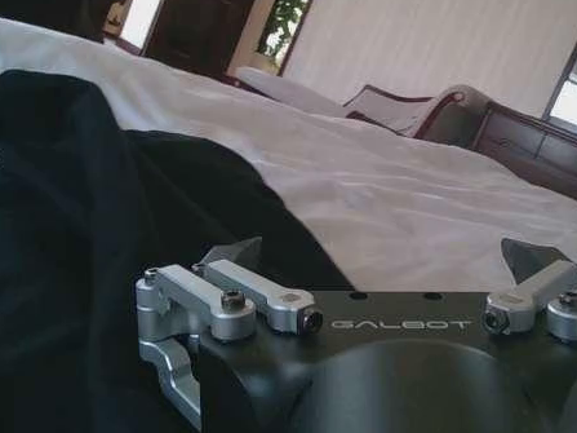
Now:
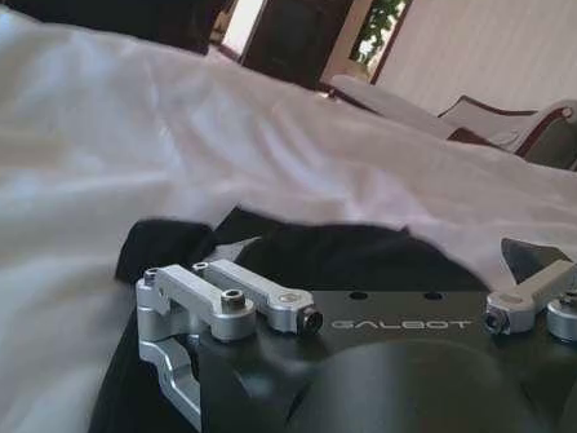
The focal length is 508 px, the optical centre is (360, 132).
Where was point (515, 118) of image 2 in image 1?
[415, 104]
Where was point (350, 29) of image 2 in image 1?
[256, 21]
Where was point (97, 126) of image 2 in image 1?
out of view
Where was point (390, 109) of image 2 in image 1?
[295, 99]
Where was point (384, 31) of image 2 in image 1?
[290, 23]
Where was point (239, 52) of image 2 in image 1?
[139, 45]
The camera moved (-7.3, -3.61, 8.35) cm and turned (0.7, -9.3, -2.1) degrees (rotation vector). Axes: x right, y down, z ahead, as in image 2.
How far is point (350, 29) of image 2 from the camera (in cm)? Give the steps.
In image 1: (256, 21)
Lens distortion: small
Corrected for the turn = (256, 21) rotated by (-0.7, 9.3, 2.1) degrees = (344, 27)
Shift in x = 344 − 350 = -6 px, too small to triangulate
Depth ≈ 519.6 cm
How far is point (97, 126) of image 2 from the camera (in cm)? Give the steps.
In image 1: out of view, so can't triangulate
Depth ≈ 32.1 cm
